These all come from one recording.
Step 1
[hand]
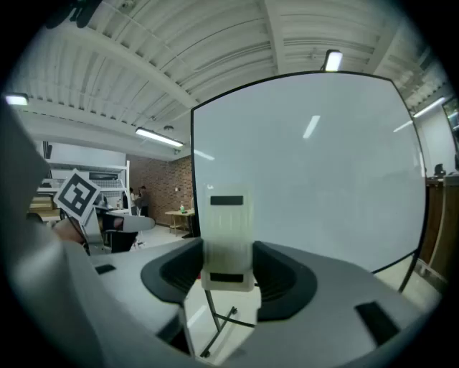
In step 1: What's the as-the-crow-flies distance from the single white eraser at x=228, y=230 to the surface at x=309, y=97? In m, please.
0.56m.
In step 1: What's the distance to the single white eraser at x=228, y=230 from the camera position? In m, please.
0.10m.
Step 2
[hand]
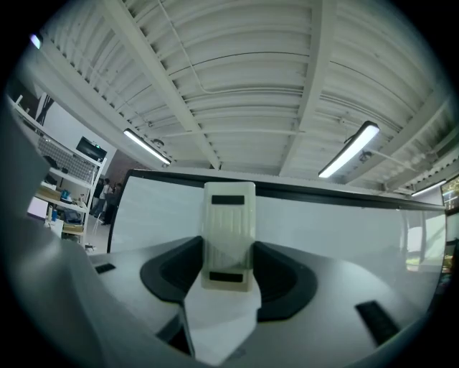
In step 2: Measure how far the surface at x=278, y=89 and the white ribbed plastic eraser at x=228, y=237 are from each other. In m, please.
1.42m.
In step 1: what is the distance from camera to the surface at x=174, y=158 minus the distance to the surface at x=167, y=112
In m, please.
1.80m.
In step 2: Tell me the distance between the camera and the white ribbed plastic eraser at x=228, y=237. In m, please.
0.09m.
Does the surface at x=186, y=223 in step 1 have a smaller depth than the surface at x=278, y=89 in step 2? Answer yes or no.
No.
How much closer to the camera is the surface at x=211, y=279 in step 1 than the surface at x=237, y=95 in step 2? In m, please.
0.98m.
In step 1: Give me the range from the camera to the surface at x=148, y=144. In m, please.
2.73m.
